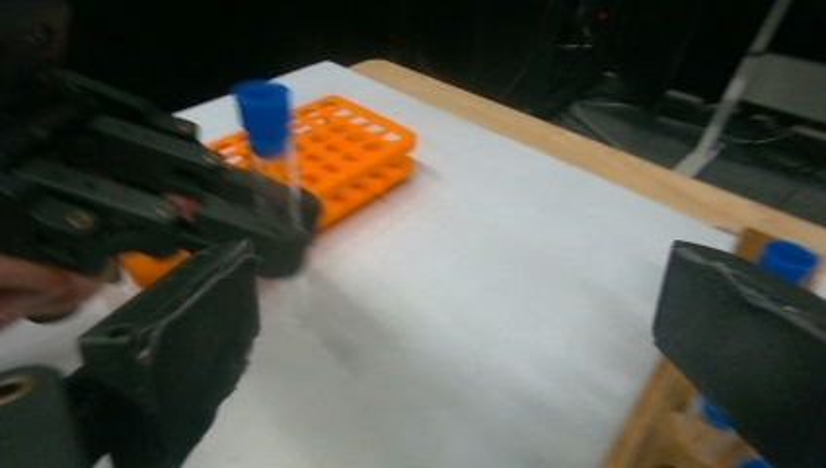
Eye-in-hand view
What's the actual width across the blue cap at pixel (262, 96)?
0.5 inches
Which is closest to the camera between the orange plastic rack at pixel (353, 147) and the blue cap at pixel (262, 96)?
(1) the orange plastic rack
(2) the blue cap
(2) the blue cap
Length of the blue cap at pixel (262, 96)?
0.9 inches
